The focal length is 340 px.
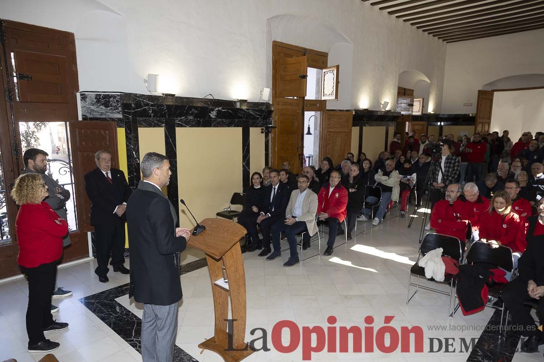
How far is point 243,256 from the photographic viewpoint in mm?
5219

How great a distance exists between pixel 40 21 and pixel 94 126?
143 cm

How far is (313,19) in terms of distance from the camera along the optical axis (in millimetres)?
7461

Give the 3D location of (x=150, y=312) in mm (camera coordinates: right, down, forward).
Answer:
(-828, 896, 2338)

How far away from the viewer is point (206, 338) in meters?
3.18

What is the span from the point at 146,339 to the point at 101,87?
12.6 feet

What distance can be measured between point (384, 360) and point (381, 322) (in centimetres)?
53

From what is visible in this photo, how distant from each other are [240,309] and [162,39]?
13.6 feet

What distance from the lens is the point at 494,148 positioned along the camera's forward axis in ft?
32.6

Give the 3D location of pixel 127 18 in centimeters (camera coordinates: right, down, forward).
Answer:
(-197, -222, 469)

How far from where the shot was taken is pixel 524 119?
13695 mm

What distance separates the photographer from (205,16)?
18.1ft

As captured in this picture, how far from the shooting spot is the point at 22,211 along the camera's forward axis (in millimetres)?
2785

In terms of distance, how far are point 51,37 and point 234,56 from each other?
2735mm

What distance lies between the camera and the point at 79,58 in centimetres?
472

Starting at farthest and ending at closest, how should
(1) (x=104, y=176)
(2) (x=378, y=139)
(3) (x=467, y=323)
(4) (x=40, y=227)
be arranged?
1. (2) (x=378, y=139)
2. (1) (x=104, y=176)
3. (3) (x=467, y=323)
4. (4) (x=40, y=227)

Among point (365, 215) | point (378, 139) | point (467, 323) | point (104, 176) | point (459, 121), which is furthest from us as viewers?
point (459, 121)

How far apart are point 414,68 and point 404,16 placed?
1846 mm

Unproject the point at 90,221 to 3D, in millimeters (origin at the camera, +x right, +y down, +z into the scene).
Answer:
(-2222, 492, 4215)

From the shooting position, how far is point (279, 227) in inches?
196

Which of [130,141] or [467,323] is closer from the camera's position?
[467,323]

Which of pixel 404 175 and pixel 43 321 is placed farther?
pixel 404 175

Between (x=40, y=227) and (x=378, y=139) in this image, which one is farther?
(x=378, y=139)
